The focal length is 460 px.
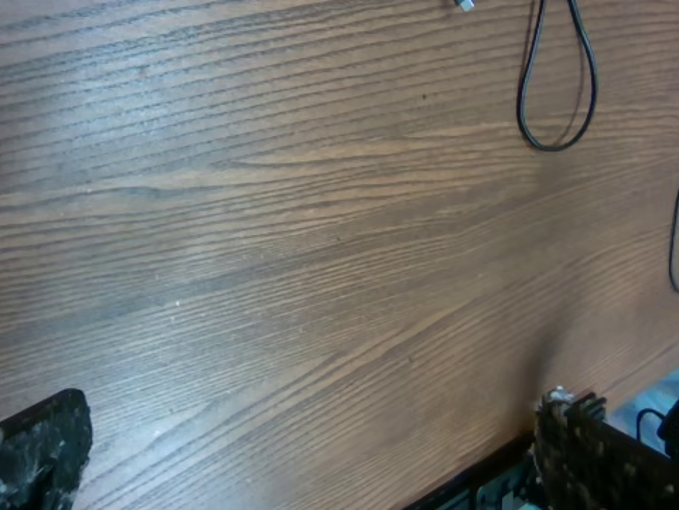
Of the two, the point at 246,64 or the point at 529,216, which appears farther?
the point at 529,216

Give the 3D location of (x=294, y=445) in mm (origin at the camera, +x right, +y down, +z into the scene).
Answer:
(-37, 156, 375)

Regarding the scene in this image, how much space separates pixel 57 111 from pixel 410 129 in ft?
0.799

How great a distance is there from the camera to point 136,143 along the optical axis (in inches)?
10.28

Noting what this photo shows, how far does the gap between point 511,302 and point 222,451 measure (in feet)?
1.041

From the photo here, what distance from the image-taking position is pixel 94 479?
0.293m

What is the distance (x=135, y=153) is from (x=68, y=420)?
0.210 meters

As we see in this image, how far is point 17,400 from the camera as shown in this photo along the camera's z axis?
258 millimetres

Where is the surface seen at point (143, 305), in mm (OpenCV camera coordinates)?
(-124, 32, 285)

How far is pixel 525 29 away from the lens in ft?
1.331

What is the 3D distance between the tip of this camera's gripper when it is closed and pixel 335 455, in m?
0.338

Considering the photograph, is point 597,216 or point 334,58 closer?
point 334,58

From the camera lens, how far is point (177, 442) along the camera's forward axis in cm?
31.8

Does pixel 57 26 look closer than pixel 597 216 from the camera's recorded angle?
Yes

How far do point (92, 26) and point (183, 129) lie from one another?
0.069 m

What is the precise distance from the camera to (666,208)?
2.021ft

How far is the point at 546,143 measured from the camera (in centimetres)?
45.6

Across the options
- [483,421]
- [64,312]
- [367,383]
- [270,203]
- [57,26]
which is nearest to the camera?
[57,26]

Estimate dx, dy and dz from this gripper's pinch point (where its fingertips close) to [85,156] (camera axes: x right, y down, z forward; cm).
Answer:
(-13.6, -8.9, 15.4)

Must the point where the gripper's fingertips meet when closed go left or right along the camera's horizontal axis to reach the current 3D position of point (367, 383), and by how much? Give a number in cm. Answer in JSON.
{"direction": "right", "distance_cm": 2.9}

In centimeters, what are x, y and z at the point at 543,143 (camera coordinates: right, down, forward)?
(19.9, -10.8, 45.4)

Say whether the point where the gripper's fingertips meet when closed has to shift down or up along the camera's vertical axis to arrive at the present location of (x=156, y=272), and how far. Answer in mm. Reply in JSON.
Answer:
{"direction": "up", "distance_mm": 23}

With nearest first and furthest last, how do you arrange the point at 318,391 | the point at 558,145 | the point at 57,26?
the point at 57,26
the point at 318,391
the point at 558,145

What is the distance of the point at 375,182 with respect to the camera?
1.173 feet

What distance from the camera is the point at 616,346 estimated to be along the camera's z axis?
0.628 metres

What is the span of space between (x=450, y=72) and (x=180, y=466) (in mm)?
364

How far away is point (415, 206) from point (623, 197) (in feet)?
1.055
